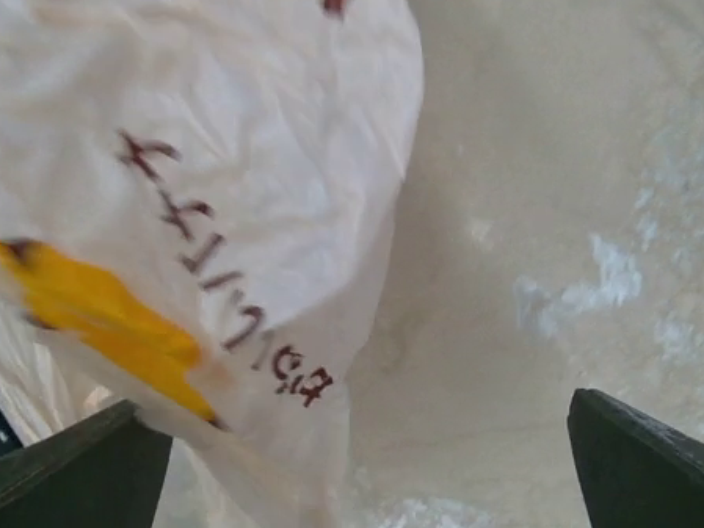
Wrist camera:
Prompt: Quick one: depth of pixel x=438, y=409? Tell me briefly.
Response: The camera is 309 mm from pixel x=438, y=409.

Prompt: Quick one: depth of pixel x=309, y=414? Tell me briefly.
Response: The camera is 133 mm from pixel x=309, y=414.

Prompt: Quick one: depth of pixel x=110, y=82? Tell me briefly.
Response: The camera is 110 mm from pixel x=110, y=82.

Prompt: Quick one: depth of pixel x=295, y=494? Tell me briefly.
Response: The camera is 145 mm from pixel x=295, y=494.

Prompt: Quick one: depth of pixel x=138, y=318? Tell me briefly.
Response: The camera is 107 mm from pixel x=138, y=318.

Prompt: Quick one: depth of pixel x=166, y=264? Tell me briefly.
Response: The camera is 110 mm from pixel x=166, y=264.

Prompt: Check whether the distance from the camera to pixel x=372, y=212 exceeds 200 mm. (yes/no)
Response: No

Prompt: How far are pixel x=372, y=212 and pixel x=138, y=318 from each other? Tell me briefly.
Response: Just about 43 mm.

